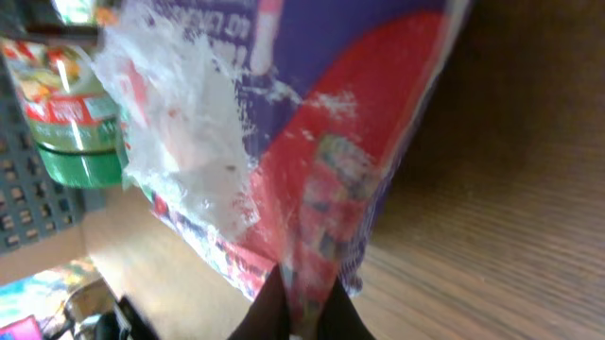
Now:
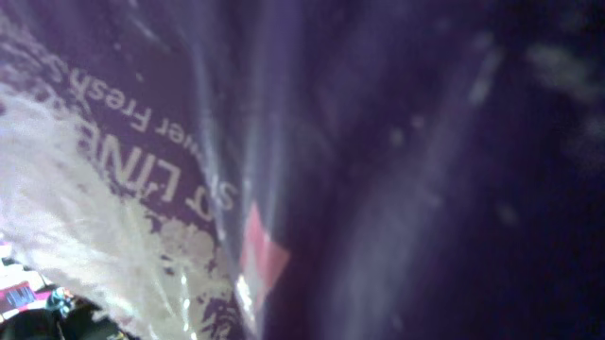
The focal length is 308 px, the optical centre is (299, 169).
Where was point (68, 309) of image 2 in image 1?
out of view
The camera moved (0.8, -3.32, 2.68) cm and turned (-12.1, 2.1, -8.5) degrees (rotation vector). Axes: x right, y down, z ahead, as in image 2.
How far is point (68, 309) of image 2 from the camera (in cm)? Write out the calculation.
Same point in image 1: out of view, so can't triangulate
Depth ~ 43.2 cm
